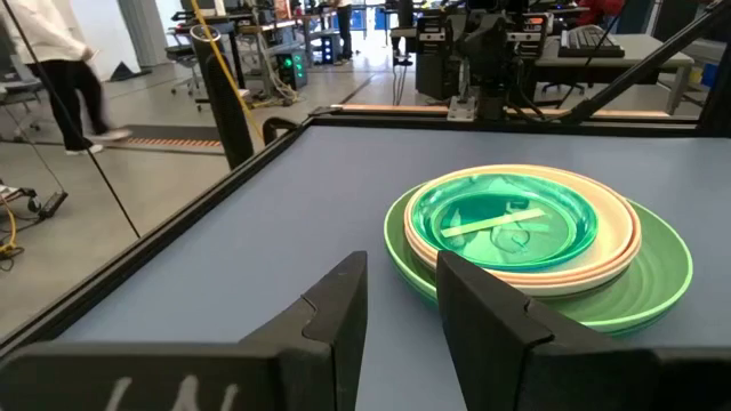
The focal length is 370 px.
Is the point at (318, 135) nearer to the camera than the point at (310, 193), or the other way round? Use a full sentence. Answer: Weighing the point at (310, 193) against the point at (318, 135) for camera distance, the nearer is the point at (310, 193).
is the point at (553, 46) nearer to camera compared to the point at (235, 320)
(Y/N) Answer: N.
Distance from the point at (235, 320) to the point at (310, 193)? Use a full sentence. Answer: The 3D distance between the point at (310, 193) and the point at (235, 320) comes to 23.7 cm.
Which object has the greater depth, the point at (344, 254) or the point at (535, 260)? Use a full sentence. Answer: Of the point at (344, 254) and the point at (535, 260), the more distant from the viewpoint is the point at (344, 254).
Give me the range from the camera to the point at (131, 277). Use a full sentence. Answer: The camera is separated from the point at (131, 277) by 38.4 cm.
